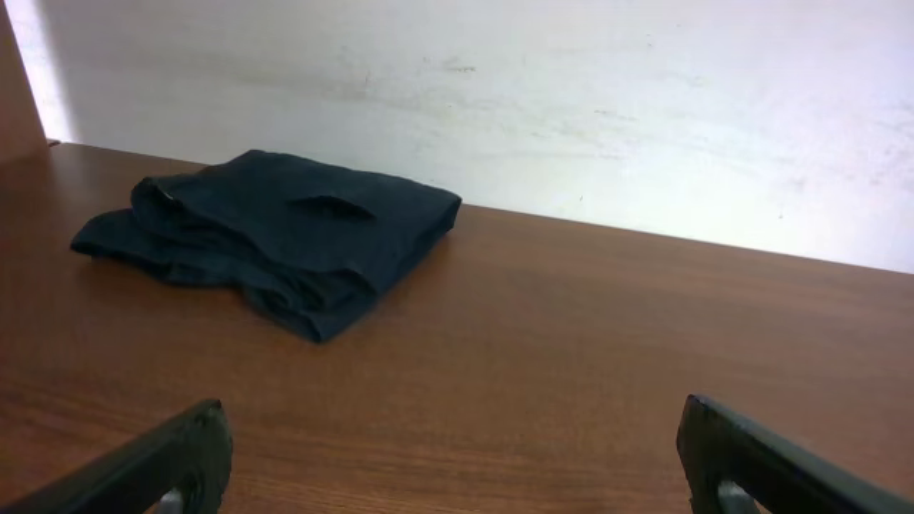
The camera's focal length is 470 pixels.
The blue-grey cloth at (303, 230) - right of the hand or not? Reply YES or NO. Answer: NO.
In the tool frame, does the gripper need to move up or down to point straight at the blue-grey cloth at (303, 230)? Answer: Move down.
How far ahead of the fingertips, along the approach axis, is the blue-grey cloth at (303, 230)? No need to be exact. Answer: Looks like 0.33 m.
